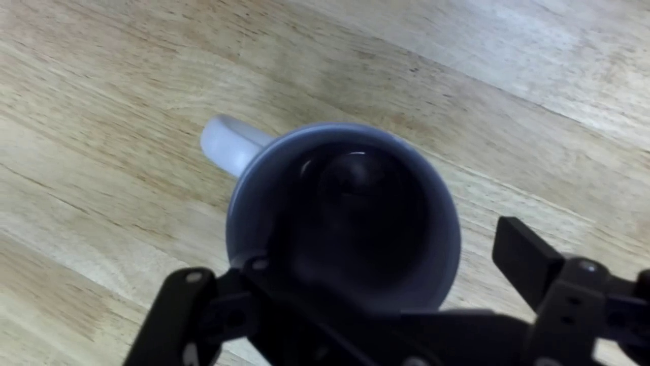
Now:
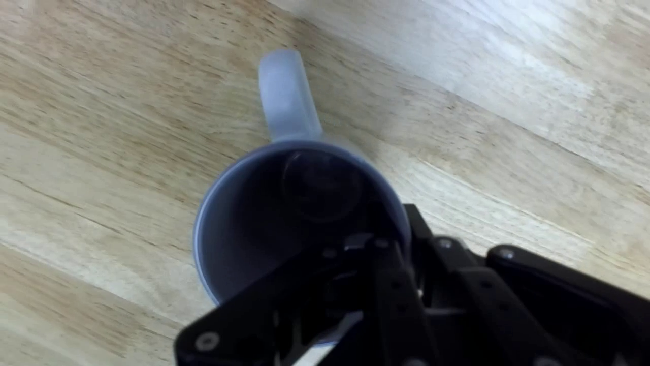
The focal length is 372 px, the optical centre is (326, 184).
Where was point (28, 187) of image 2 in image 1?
[8, 168]
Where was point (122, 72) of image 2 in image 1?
[87, 53]
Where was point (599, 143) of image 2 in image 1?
[592, 102]
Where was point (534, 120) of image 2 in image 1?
[511, 79]
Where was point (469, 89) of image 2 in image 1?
[433, 48]
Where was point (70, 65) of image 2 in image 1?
[41, 48]
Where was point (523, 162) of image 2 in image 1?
[501, 128]
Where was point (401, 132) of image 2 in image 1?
[360, 99]
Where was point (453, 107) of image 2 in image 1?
[416, 68]
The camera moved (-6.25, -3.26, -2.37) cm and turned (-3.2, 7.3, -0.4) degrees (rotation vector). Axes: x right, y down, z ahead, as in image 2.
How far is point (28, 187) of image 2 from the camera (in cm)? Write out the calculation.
Match in image 1: (8, 168)
Lens distortion: small
With the camera's turn undone = (8, 168) rotated by (3.2, -7.3, 0.4) degrees = (-86, 141)
Shift in x = -86 - 28 = -114 px
Pixels from centre = -86 - 326 = -412 px
Depth = (focal length * move right - pixels from centre * move ahead) / shift = (372 * (-6.25) - (-412) * (-2.37)) / (-114) = (-2325 - 976.44) / (-114) = -3301.44 / (-114) = 29.0 cm
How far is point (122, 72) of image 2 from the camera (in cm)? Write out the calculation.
Match in image 1: (87, 53)
Lens distortion: small
With the camera's turn undone = (87, 53) rotated by (3.2, -7.3, 0.4) degrees = (8, 13)
Shift in x = 8 - 122 = -114 px
Pixels from centre = 8 - 326 = -318 px
Depth = (focal length * move right - pixels from centre * move ahead) / shift = (372 * (-6.25) - (-318) * (-2.37)) / (-114) = (-2325 - 753.66) / (-114) = -3078.66 / (-114) = 27.0 cm
